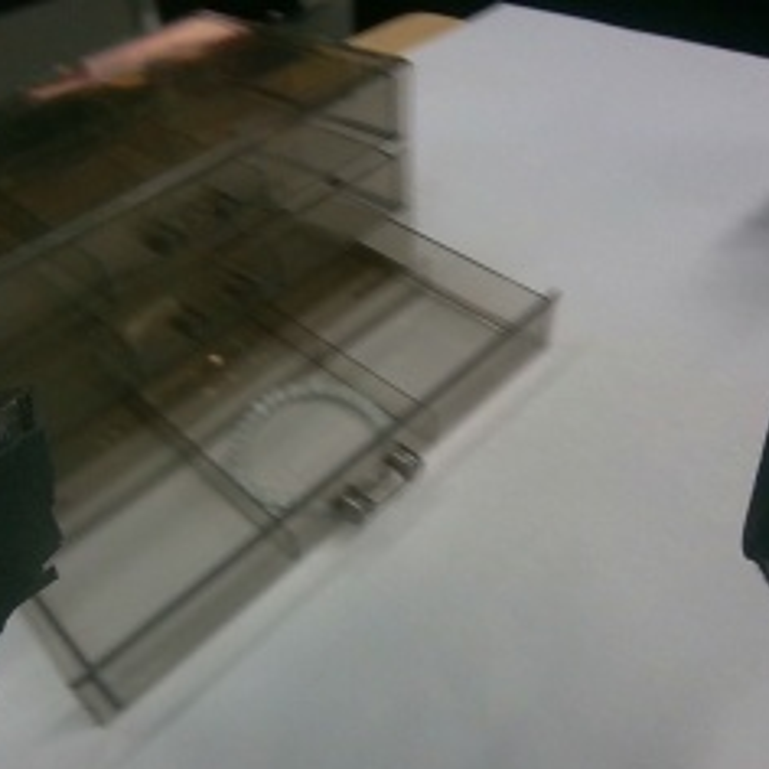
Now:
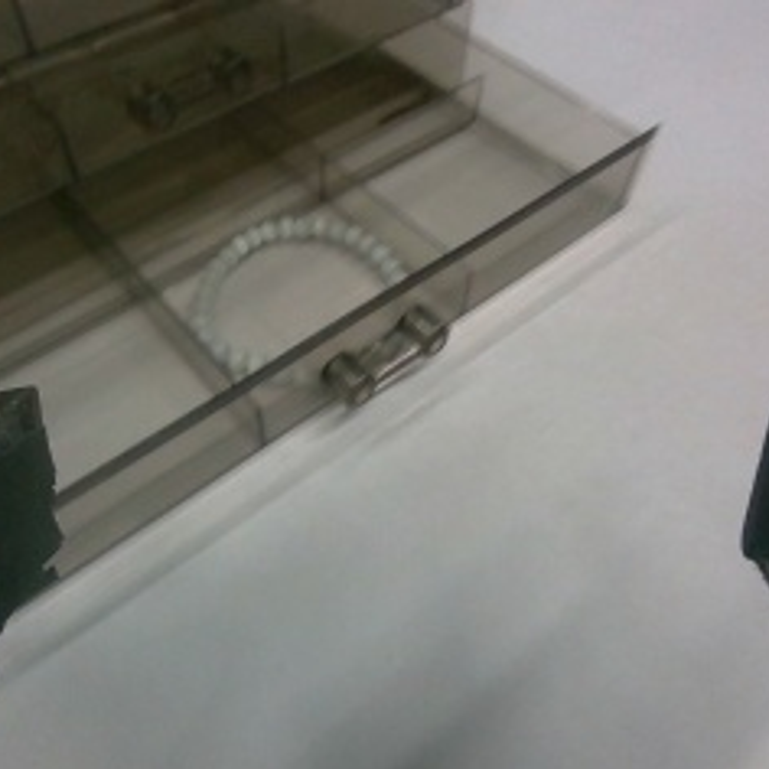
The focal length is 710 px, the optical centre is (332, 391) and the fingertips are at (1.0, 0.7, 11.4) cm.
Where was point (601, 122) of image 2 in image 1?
[520, 288]
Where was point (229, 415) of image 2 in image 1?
[271, 540]
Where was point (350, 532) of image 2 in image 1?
[367, 619]
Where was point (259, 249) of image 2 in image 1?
[274, 409]
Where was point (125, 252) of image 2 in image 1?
[172, 421]
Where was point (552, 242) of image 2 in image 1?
[494, 381]
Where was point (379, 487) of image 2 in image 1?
[385, 583]
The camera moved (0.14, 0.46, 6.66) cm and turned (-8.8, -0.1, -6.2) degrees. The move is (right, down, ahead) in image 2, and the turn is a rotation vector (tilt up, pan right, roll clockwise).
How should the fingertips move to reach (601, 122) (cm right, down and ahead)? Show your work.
Same point in image 1: (520, 288)
Lens distortion: small
Without the rotation = (520, 288) rotated by (8.8, 0.1, 6.2) degrees = (544, 195)
Parallax in y = 195 - 122 = 73 px
Pixels from centre = 195 - 391 = -196 px
Depth = (focal length * move down - pixels from centre * move ahead) / parallax = (710 * 0.46 - (-196) * 6.66) / 73 = (326.6 - (-1305.36)) / 73 = 1631.96 / 73 = 22.4 cm
Right of the camera = (x - centre x) * depth / focal length = (601 - 332) * 22.4 / 710 = 8.5 cm
Down from the camera = (y - centre y) * depth / focal length = (122 - 391) * 22.4 / 710 = -8.5 cm
From the fingertips = (right, down, depth) - fingertips = (8.5, -8.5, 22.4) - (1.0, 0.7, 11.4) = (7.5, -9.2, 11.0) cm
Between the fingers? no
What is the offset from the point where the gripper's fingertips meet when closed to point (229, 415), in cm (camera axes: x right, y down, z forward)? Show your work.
Same point in image 1: (271, 540)
Lens distortion: small
Without the rotation = (271, 540) rotated by (8.8, 0.1, 6.2) degrees = (264, 422)
Parallax in x = 264 - 229 = 35 px
Pixels from centre = 264 - 332 = -68 px
Depth = (focal length * move right - pixels from centre * move ahead) / parallax = (710 * 0.14 - (-68) * 6.66) / 35 = (99.4 - (-452.88)) / 35 = 552.28 / 35 = 15.8 cm
Right of the camera = (x - centre x) * depth / focal length = (229 - 332) * 15.8 / 710 = -2.3 cm
Down from the camera = (y - centre y) * depth / focal length = (415 - 391) * 15.8 / 710 = 0.5 cm
From the fingertips = (right, down, depth) - fingertips = (-2.3, 0.5, 15.8) - (1.0, 0.7, 11.4) = (-3.3, -0.2, 4.4) cm
Between the fingers? no
